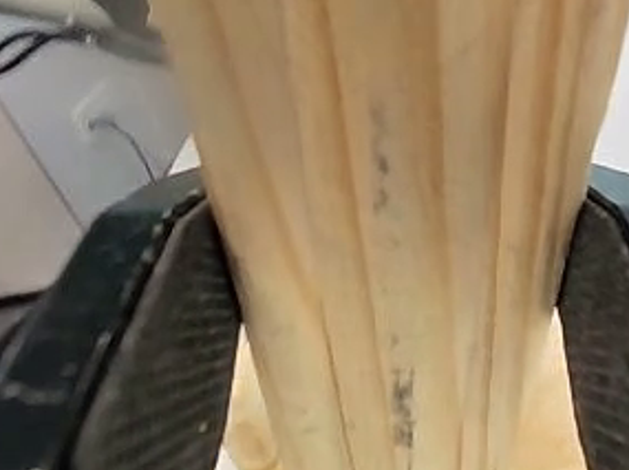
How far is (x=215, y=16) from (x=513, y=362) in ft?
0.191

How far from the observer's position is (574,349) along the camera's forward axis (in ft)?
0.273

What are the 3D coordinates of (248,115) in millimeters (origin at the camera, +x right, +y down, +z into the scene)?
(-7, -12, 68)

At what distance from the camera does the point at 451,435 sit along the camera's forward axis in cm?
9.5

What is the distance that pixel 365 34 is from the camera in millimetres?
60

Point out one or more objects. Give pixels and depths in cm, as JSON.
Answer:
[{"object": "leg", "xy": [396, 268], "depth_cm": 7.5}]

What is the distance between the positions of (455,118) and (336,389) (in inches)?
1.63

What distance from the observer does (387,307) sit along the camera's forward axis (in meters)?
0.079

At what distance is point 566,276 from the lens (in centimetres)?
8.5

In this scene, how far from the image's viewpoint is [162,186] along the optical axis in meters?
0.086

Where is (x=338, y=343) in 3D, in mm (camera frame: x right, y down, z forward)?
(3, 13, 84)

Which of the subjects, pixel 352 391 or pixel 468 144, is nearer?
pixel 468 144

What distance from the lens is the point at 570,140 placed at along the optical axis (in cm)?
6.8

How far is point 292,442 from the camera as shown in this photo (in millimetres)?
101

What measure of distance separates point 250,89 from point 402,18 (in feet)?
0.055

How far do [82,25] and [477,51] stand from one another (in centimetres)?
32.5
